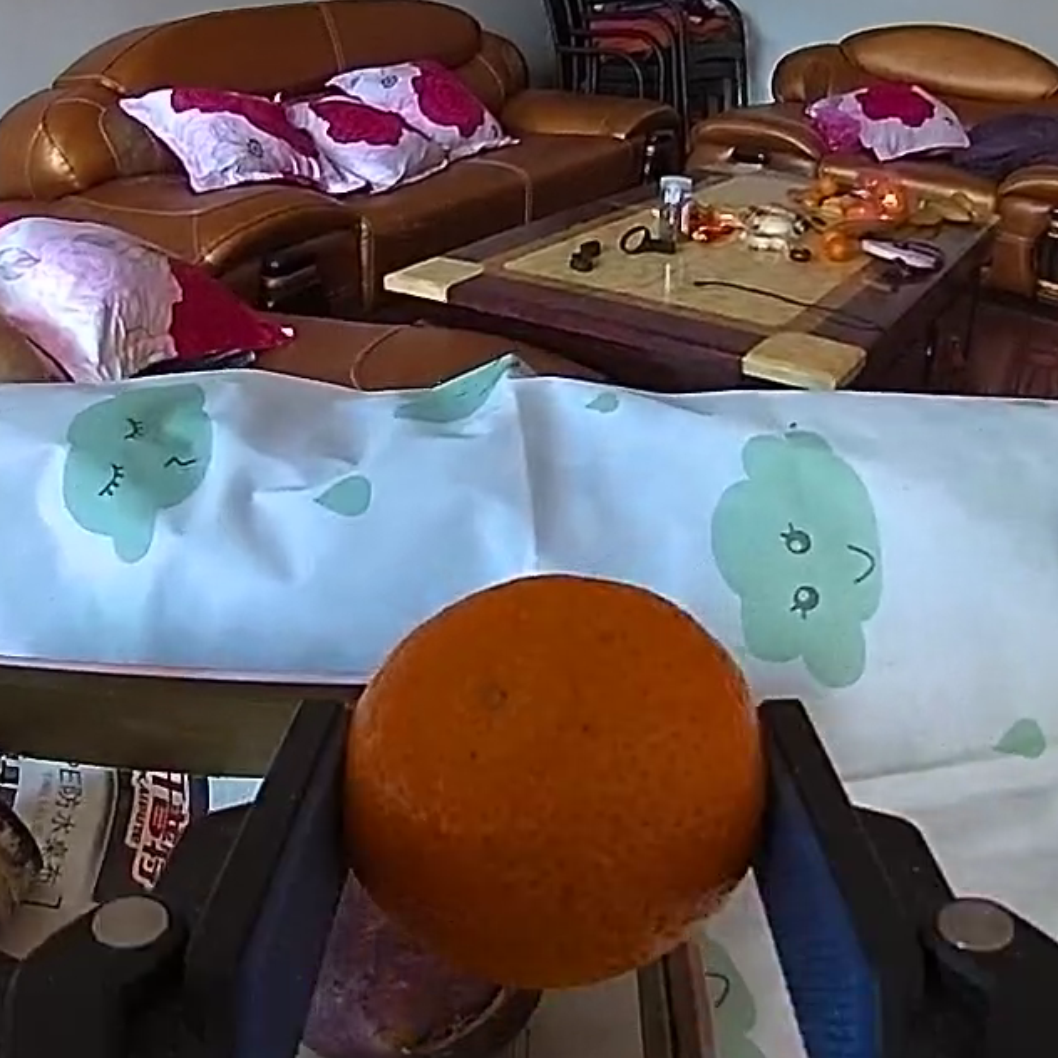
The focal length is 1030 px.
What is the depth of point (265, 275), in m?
2.013
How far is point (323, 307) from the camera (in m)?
2.161
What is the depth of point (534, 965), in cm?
9.3
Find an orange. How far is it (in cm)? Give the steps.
Pixel: (553, 760)
Endpoints: (344, 782), (764, 782)
Apparent size = 764 − 344 = 420 px
True size ≈ 4.2 cm
Depth = focal length × true size ÷ apparent size = 1030 × 4.2 ÷ 420 = 10.3 cm
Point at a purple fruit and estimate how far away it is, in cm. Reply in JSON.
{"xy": [385, 1010], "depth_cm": 14.0}
